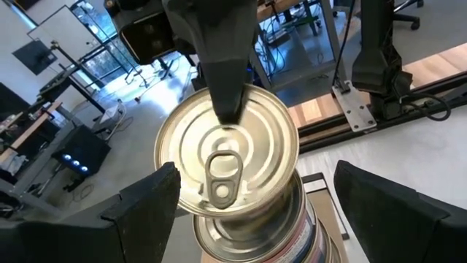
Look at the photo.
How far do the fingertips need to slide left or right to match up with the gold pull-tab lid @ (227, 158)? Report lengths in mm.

left: 15

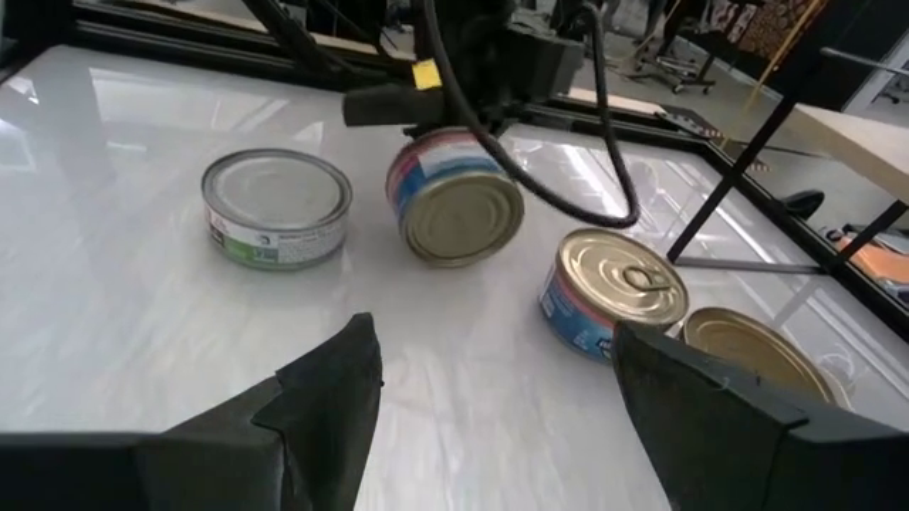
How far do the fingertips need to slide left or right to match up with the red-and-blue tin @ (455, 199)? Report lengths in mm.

left: 15

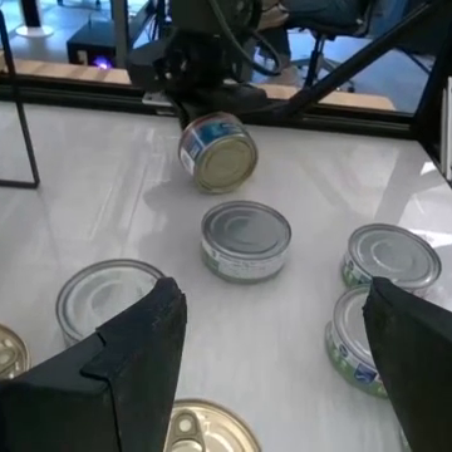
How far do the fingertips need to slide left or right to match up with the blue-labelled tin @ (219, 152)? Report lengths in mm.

left: 30

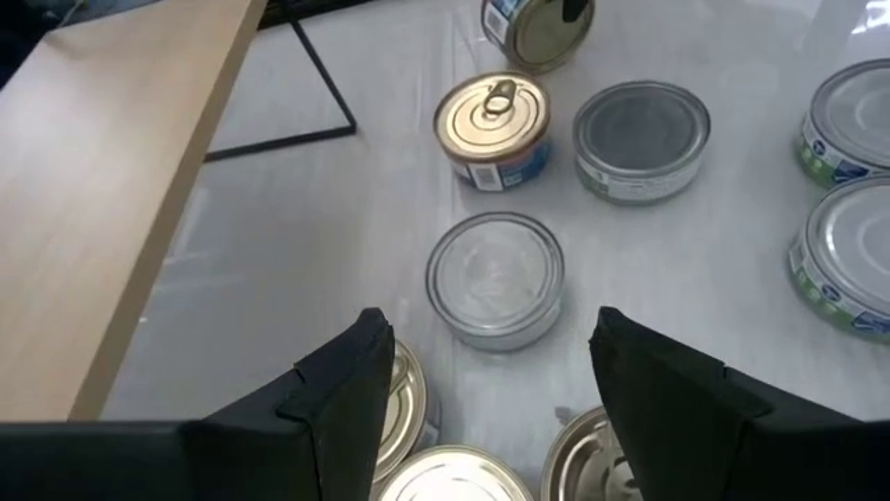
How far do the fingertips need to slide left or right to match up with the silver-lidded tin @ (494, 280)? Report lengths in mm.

right: 16

